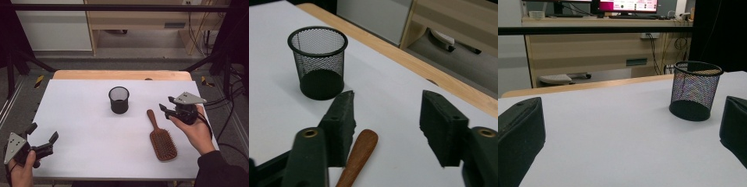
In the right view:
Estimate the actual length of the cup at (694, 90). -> approximately 5.0 inches
